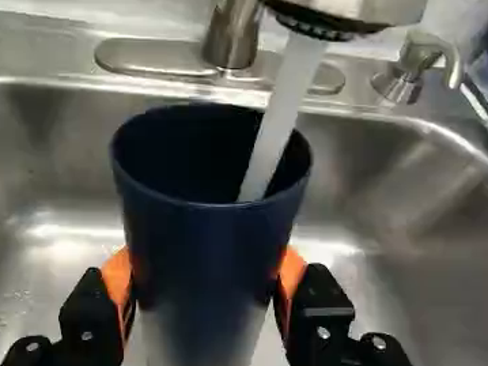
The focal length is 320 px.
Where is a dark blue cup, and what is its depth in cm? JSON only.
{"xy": [205, 251], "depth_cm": 10.9}
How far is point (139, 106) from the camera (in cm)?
31.0
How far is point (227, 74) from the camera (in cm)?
31.7
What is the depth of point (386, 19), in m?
0.078
